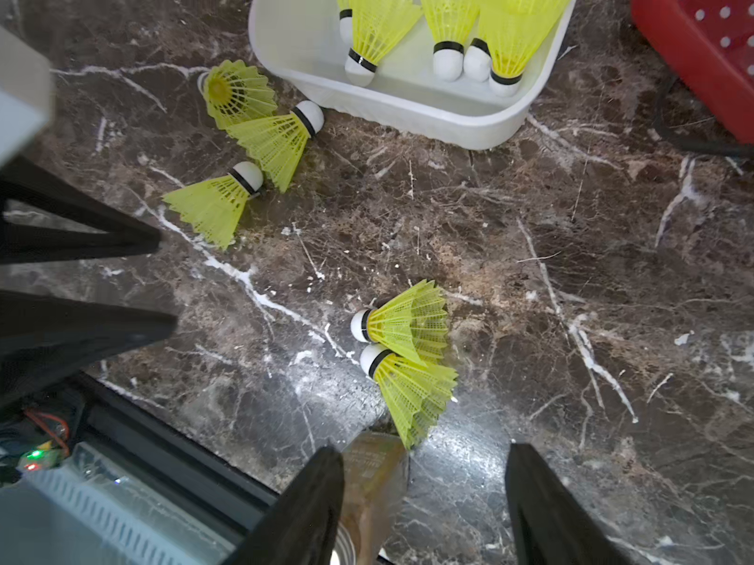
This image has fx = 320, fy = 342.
**Would the neon yellow shuttlecock @ column 208, row 203 survive a crop that discards everything to the left of the gripper?**
no

**If the photo were rotated 180 degrees, which side would the neon yellow shuttlecock @ column 208, row 203 end up on, right or left?**
right

